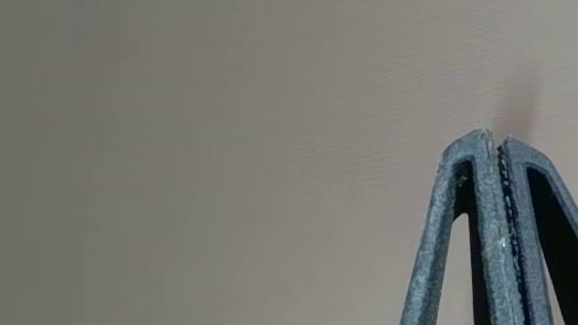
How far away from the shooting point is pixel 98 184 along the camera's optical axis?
516 millimetres

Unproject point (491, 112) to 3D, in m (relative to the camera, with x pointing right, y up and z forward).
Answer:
(0.136, 0.035, 0.479)

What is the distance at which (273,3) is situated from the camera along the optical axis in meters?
0.436

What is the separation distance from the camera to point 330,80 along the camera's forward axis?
1.528 ft

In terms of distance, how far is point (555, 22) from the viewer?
43.8 centimetres

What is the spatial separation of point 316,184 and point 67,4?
0.629 feet

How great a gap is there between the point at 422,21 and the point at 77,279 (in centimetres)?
32.1

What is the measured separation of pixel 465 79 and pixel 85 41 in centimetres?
23.2

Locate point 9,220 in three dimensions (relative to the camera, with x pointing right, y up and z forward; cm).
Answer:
(-18.9, -4.1, 53.5)

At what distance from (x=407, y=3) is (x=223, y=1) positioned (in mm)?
108

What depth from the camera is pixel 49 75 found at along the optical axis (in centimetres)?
46.7

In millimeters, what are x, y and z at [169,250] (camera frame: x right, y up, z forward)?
(-87, -65, 553)

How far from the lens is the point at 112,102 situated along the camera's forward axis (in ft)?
1.565

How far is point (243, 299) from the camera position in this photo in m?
0.585

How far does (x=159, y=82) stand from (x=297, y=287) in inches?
8.02

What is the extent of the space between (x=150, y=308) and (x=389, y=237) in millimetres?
196

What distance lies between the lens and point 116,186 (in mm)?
517

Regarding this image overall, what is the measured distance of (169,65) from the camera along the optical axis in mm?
461
